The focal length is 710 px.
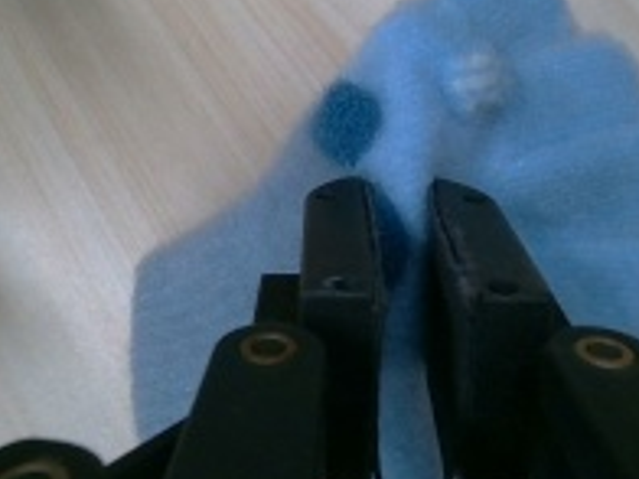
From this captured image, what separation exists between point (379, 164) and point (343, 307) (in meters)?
0.033

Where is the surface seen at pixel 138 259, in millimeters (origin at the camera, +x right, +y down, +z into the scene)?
(-46, 5, 182)

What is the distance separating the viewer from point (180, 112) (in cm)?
18.6

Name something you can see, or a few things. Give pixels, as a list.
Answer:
- held glove (559,138)

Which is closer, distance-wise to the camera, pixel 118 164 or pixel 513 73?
pixel 513 73

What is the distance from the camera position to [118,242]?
183mm

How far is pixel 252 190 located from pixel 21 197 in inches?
2.45

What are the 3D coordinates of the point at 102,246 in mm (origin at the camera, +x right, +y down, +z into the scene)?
(-56, 1, 183)

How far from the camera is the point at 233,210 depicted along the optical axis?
0.594 ft

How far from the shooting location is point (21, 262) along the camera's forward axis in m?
0.185

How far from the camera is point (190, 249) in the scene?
0.180m

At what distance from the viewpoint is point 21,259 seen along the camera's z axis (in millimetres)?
185

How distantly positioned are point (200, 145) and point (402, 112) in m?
0.100

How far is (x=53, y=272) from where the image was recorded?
0.184m

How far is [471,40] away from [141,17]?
119 millimetres

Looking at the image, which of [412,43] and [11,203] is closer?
[412,43]

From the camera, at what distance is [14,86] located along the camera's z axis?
0.629 feet
